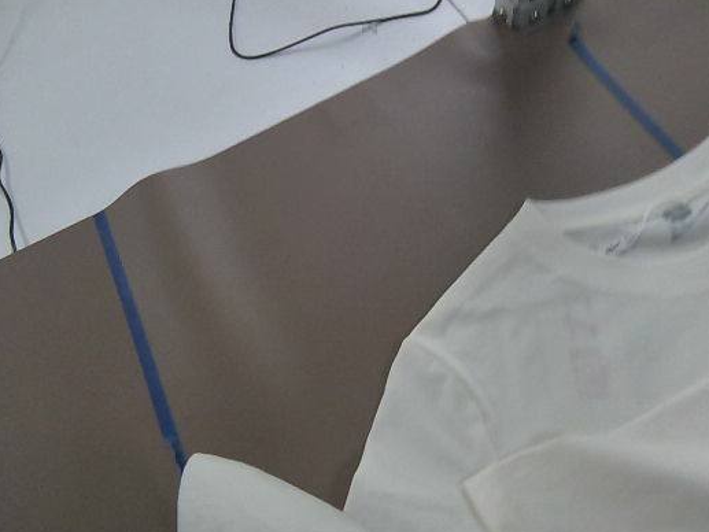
(1) From where this photo was taken, how far away is the spot at pixel (503, 469) (meters)?
Solution: Looks like 0.381 meters.
(2) Is the spot at pixel (551, 231) out past 0.8 meters from the camera?
Solution: no
(3) Find the depth of the spot at pixel (322, 277). Answer in meters.
Solution: The depth is 0.454 meters.
(4) Camera-to-spot at pixel (373, 447) range (meters)?
Solution: Its depth is about 0.396 meters.
(5) What depth does the camera see the spot at pixel (359, 514) at (meters)?
Solution: Close to 0.380 meters.
(6) Tell me how far into the scene the spot at pixel (202, 451) sits, measured from the camera. Answer in meters.
Solution: Estimated at 0.407 meters.
